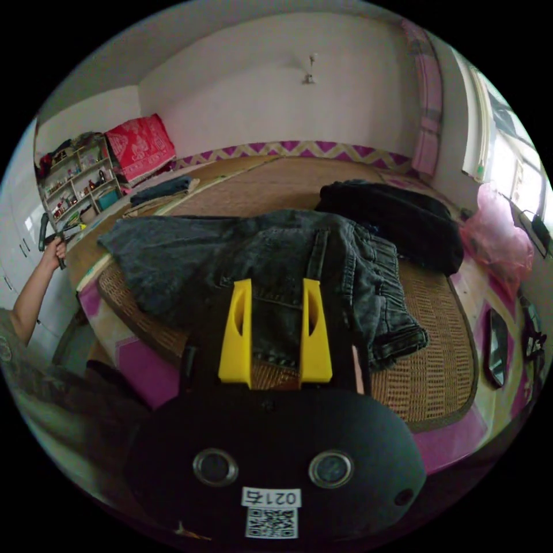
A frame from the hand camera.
**Question:** does the spot at pixel (202,172) sit closer to the lens than the spot at pixel (188,179) does
**Answer:** no

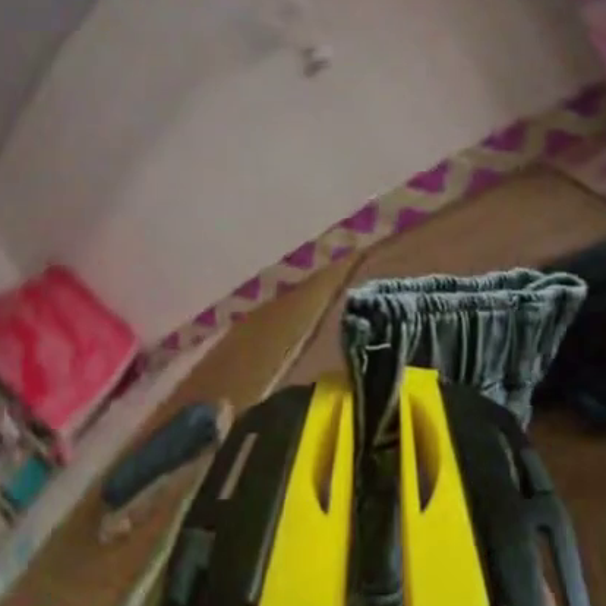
**Question:** does the spot at pixel (441,95) sit closer to the lens than the spot at pixel (312,313) does
**Answer:** no

